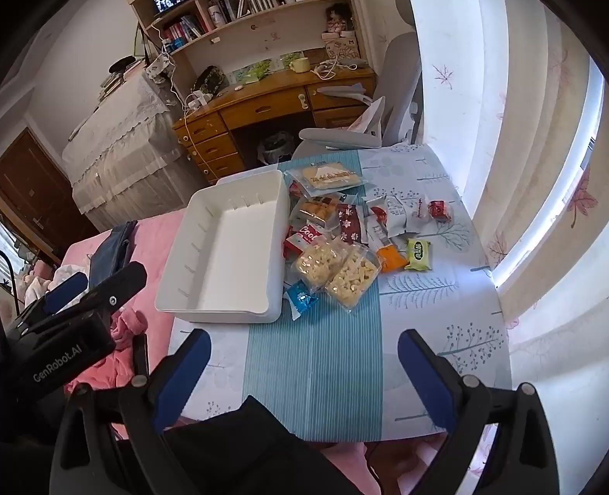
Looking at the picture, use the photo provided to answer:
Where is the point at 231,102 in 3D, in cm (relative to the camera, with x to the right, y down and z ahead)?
(-39.4, -80.4, 107.7)

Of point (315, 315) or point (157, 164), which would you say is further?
point (157, 164)

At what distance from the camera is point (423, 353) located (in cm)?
8.6

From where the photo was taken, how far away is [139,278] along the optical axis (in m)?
0.126

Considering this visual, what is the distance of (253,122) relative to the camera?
46.79 inches

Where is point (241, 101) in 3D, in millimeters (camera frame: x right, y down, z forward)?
(-336, -797, 1078)

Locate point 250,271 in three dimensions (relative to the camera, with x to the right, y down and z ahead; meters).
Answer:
(-0.111, 0.048, 0.481)

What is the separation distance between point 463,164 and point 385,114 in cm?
37.3

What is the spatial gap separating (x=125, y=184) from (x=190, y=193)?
585mm

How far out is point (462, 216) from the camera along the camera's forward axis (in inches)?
16.77

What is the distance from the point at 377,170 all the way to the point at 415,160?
0.377 ft

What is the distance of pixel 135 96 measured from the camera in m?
1.017

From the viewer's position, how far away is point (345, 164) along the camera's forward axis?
0.598 m

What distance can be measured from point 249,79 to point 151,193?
1076 mm

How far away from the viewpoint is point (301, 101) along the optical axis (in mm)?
1067

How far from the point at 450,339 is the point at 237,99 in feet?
4.475

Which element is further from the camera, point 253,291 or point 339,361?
point 253,291

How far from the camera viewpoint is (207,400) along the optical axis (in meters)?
0.344

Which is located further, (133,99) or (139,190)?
(139,190)

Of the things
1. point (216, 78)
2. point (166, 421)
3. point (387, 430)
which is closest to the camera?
point (166, 421)

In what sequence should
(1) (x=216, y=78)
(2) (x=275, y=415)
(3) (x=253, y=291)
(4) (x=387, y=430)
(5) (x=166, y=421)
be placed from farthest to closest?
(1) (x=216, y=78) → (3) (x=253, y=291) → (2) (x=275, y=415) → (4) (x=387, y=430) → (5) (x=166, y=421)

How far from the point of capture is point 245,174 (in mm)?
694

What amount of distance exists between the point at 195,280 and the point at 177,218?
0.529 m
